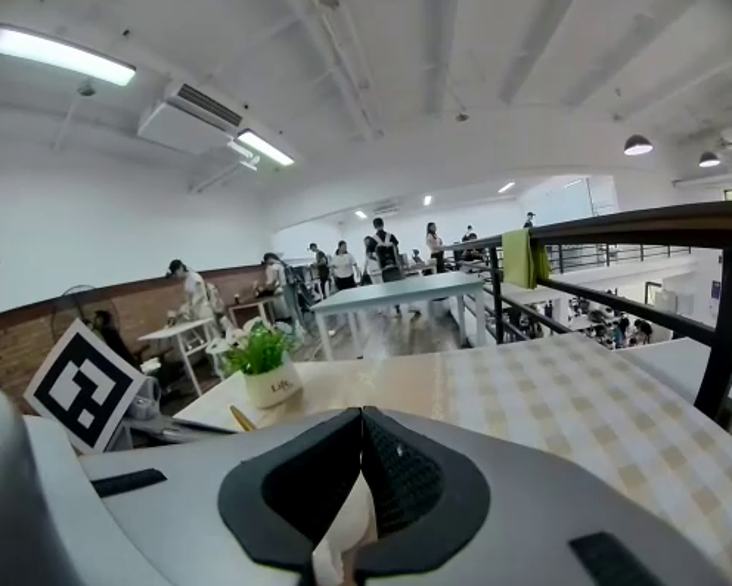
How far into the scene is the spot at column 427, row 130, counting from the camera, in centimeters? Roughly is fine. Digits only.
256
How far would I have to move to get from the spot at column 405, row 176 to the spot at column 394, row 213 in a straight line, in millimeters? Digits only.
1027
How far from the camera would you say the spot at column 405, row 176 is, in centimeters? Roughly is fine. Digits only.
281
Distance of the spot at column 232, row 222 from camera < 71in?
No.
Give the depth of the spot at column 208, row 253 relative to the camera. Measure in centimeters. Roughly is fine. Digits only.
229
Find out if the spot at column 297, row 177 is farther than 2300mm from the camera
Yes.
